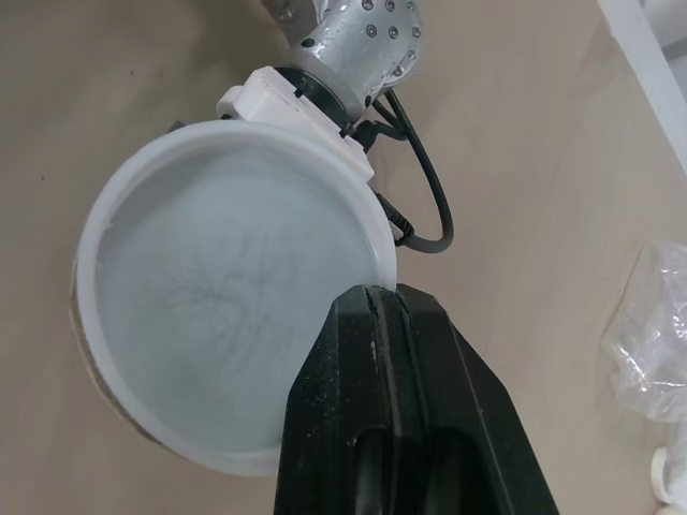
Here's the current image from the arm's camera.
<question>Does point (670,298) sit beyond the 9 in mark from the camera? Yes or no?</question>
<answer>Yes</answer>
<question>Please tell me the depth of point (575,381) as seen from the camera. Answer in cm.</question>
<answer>The distance from the camera to point (575,381) is 40.6 cm.</answer>
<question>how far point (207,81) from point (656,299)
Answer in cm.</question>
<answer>Measured point to point, point (207,81) and point (656,299) are 50.8 cm apart.</answer>
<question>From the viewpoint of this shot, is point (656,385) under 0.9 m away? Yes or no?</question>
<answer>Yes</answer>
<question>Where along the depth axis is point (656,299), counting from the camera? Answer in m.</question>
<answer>In camera coordinates, point (656,299) has a depth of 0.465 m.</answer>
